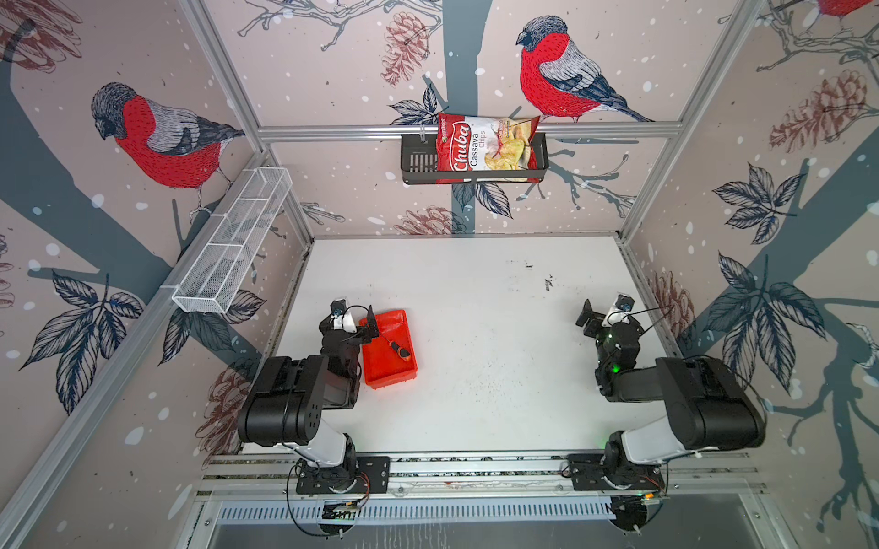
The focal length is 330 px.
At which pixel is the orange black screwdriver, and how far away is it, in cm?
(404, 353), 90.5 cm
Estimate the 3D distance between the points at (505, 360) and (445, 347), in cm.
17.1
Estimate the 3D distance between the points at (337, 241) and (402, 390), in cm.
63.9
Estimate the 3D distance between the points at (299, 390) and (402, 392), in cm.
43.4
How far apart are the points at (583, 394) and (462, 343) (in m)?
0.34
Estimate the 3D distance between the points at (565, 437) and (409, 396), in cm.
39.7
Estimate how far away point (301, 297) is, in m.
1.07
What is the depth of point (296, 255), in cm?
123.0
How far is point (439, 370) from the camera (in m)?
0.91
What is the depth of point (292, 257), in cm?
118.7
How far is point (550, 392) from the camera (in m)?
0.88
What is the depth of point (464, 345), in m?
0.95
